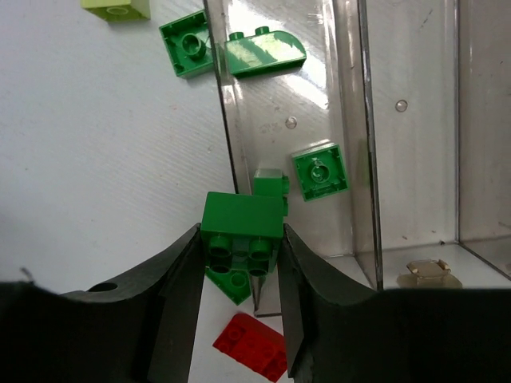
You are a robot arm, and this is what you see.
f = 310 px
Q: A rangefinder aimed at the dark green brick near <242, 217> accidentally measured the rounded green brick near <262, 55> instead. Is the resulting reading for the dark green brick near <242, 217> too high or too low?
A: too high
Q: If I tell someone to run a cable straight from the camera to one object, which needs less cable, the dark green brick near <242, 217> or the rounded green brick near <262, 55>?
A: the dark green brick
